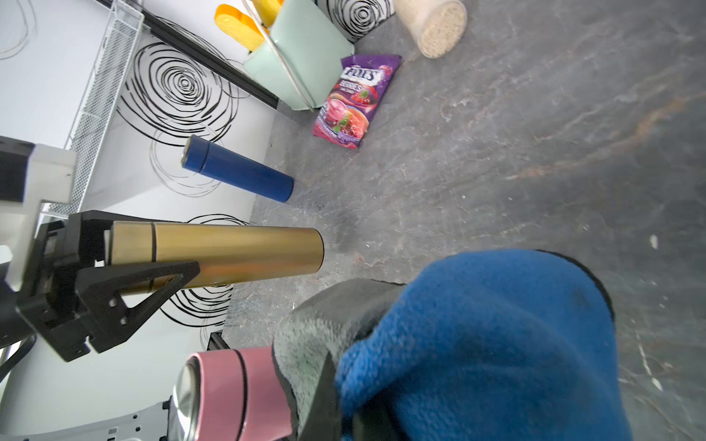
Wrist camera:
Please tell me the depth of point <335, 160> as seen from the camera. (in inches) 19.4 in.
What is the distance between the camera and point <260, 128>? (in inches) 33.0 in.
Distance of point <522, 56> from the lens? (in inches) 10.8 in.
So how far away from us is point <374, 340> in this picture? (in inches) 2.6 in.
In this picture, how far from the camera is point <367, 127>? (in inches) 17.3 in.
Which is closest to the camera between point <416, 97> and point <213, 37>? Point <416, 97>.
